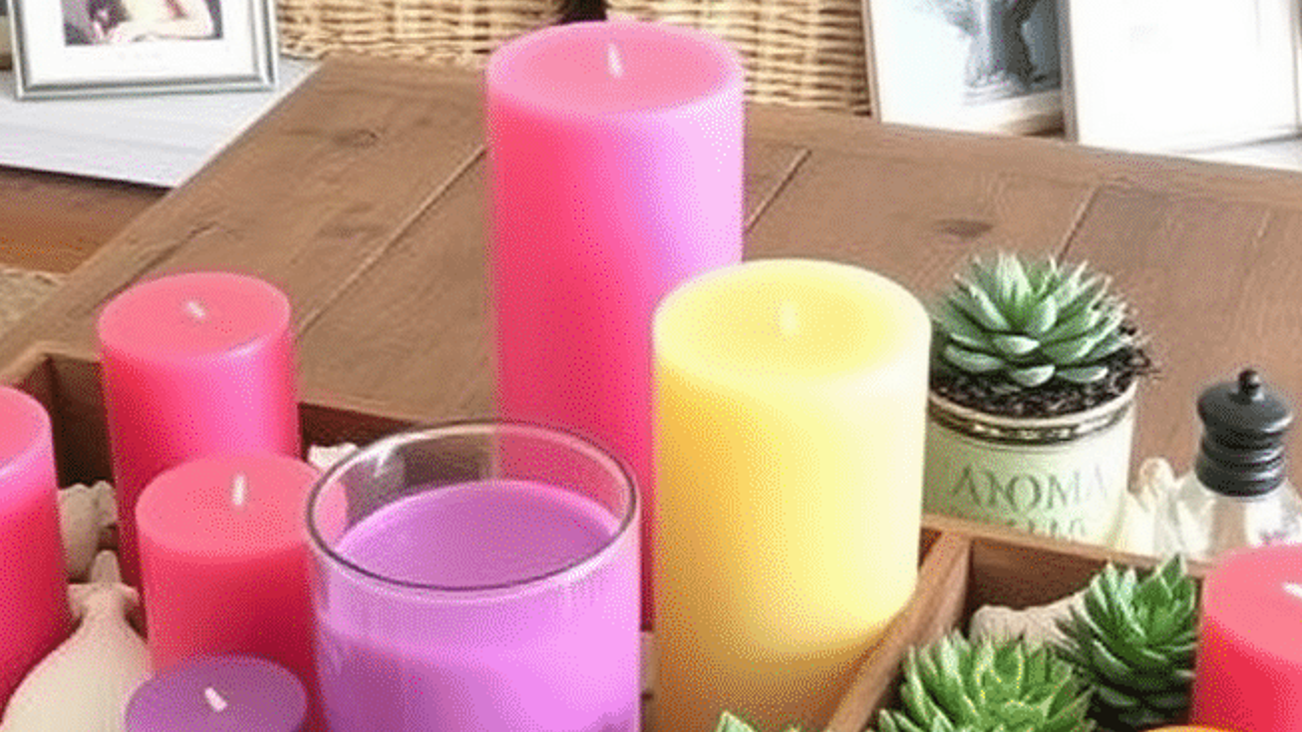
- depth reading for the tall pink pillar candle located at (603, 218): 4 ft
- depth reading for the purple pillar candle located at (477, 715): 4 ft
- depth reading for the yellow pillar candle located at (782, 485): 4 ft
- depth reading for the surface at (58, 725): 4 ft
- depth reading for the surface at (611, 136): 4 ft
